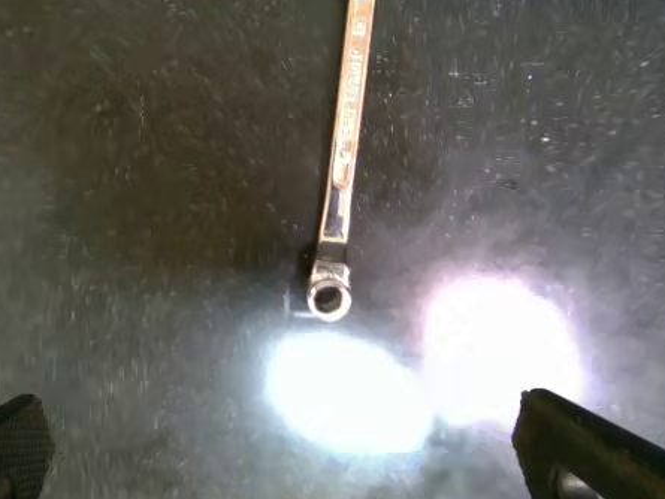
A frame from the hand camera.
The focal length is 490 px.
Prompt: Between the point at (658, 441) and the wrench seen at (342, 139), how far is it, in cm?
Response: They're about 19.8 cm apart.

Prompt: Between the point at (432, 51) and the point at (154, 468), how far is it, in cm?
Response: They're about 23.5 cm apart.

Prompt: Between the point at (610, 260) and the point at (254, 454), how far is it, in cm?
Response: They're about 18.5 cm apart.

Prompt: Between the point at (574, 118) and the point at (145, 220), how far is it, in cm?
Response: They're about 19.9 cm apart.

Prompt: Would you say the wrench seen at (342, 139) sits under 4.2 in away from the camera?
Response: nope

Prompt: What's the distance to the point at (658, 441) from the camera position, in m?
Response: Estimated at 0.239 m.

